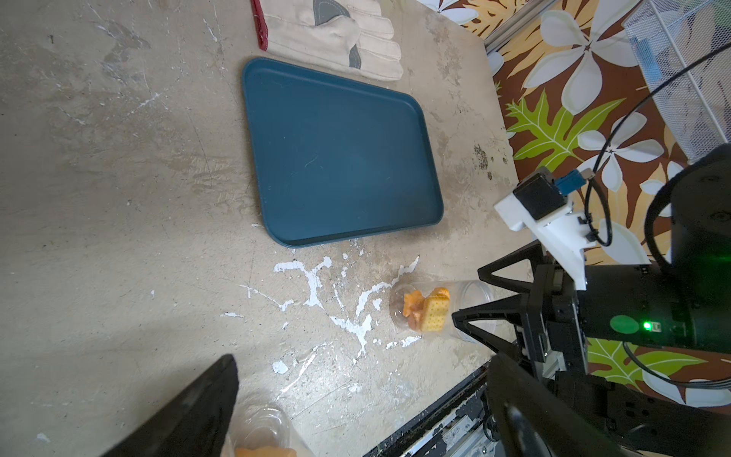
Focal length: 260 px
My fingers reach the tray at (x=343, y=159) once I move 2.7cm to the left, 0.4cm up and 29.8cm forward.
